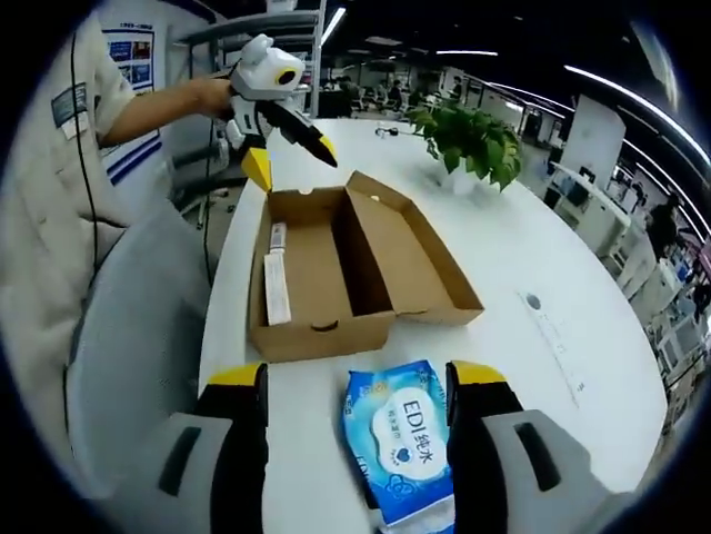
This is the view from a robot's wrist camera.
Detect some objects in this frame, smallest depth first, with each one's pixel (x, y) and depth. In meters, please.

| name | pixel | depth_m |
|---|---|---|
| small white box | [277, 298] | 0.270 |
| open cardboard box | [360, 255] | 0.348 |
| small white box | [279, 229] | 0.418 |
| green potted plant | [473, 141] | 0.516 |
| gray chair | [190, 187] | 1.552 |

